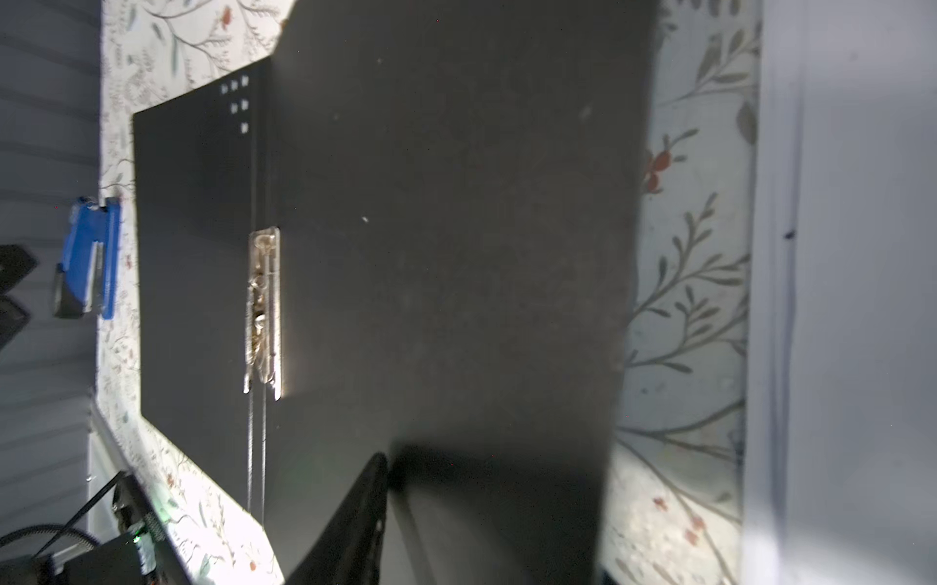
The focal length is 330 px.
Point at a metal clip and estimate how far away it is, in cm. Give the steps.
Pixel: (261, 325)
Edges: (262, 229), (262, 383)
Span in the image = 383 - 229 = 154 px
Actual span ≈ 9.6 cm
Distance from the camera = focal length × actual span / span in the image = 330 × 9.6 / 154 = 20.6 cm
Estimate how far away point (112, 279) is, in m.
0.41
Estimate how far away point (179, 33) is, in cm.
28.8
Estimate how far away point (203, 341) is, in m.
0.28
